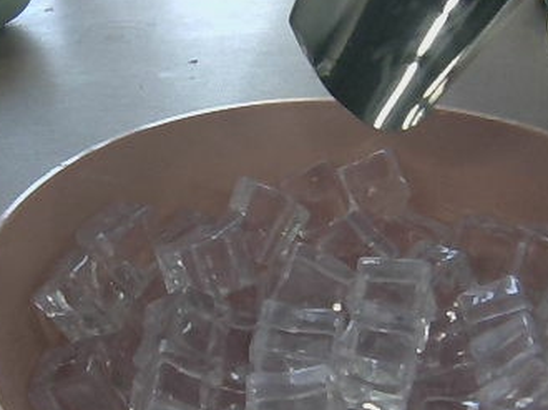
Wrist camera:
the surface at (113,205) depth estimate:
25.1 cm.
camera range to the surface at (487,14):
24.1 cm.
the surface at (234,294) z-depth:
24.9 cm.
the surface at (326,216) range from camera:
28.2 cm.
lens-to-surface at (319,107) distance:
28.5 cm.
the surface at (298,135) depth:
28.5 cm.
